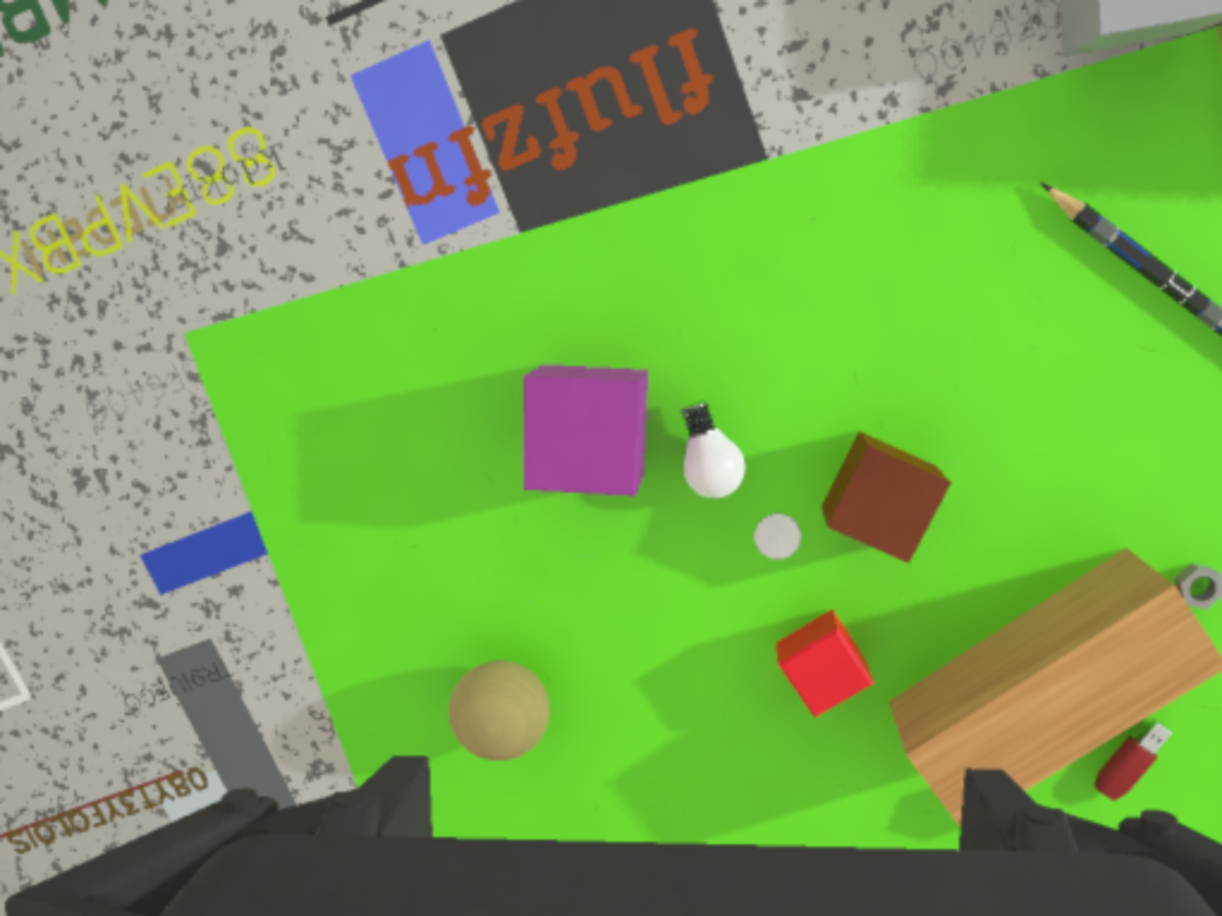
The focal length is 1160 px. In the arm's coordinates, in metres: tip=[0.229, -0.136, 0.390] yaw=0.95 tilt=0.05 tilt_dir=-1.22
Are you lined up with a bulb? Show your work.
Bulb: pixel (709, 455)
Going straight down, the gripper lands at: (720, 458)
Gap right in the image: about -0.005 m
Gap up in the image: about 0.002 m
Image right, in the arm's axes = (cos(yaw), sin(yaw)) = (cos(0.95), sin(0.95)) = (0.582, 0.813)
Image up, in the arm's axes = (-sin(yaw), cos(yaw)) = (-0.813, 0.582)
Move = gap right * image right + gap up * image up = -0.005 * (0.582, 0.813) + 0.002 * (-0.813, 0.582) = (-0.005, -0.003) m
Target = tip + move = (0.229, -0.136) + (-0.005, -0.003) = (0.224, -0.139) m
Distance to move = sqrt((-0.005)^2 + (-0.003)^2) = 0.006 m
Lined up (within 0.02 m)? 0.006 < 0.02, so yes
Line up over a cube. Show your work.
Cube: pixel (584, 429)
Going straight down, the gripper lands at: (720, 458)
Gap right in the image: about -0.051 m
Gap up in the image: about 0.014 m
Image right, in the arm's axes = (cos(yaw), sin(yaw)) = (cos(0.95), sin(0.95)) = (0.582, 0.813)
Image up, in the arm's axes = (-sin(yaw), cos(yaw)) = (-0.813, 0.582)
Move = gap right * image right + gap up * image up = -0.051 * (0.582, 0.813) + 0.014 * (-0.813, 0.582) = (-0.041, -0.033) m
Target = tip + move = (0.229, -0.136) + (-0.041, -0.033) = (0.188, -0.169) m
Distance to move = sqrt((-0.041)^2 + (-0.033)^2) = 0.053 m
Lined up already (within 0.02 m)? 0.053 >= 0.02, so no
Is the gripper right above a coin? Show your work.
Coin: pixel (778, 536)
Going straight down, the gripper lands at: (720, 458)
Gap right in the image: about 0.025 m
Gap up in the image: about -0.036 m
Image right, in the arm's axes = (cos(yaw), sin(yaw)) = (cos(0.95), sin(0.95)) = (0.582, 0.813)
Image up, in the arm's axes = (-sin(yaw), cos(yaw)) = (-0.813, 0.582)
Move = gap right * image right + gap up * image up = 0.025 * (0.582, 0.813) + (-0.036) * (-0.813, 0.582) = (0.044, -0.001) m
Target = tip + move = (0.229, -0.136) + (0.044, -0.001) = (0.273, -0.137) m
Distance to move = sqrt(0.044^2 + (-0.001)^2) = 0.044 m
Lined up (within 0.02 m)? 0.044 >= 0.02, so no
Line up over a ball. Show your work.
Ball: pixel (498, 711)
Going straight down, the gripper lands at: (720, 458)
Gap right in the image: about -0.089 m
Gap up in the image: about -0.103 m
Image right, in the arm's axes = (cos(yaw), sin(yaw)) = (cos(0.95), sin(0.95)) = (0.582, 0.813)
Image up, in the arm's axes = (-sin(yaw), cos(yaw)) = (-0.813, 0.582)
Move = gap right * image right + gap up * image up = -0.089 * (0.582, 0.813) + (-0.103) * (-0.813, 0.582) = (0.032, -0.132) m
Target = tip + move = (0.229, -0.136) + (0.032, -0.132) = (0.261, -0.268) m
Distance to move = sqrt(0.032^2 + (-0.132)^2) = 0.136 m
Lined up already (within 0.02 m)? 0.136 >= 0.02, so no
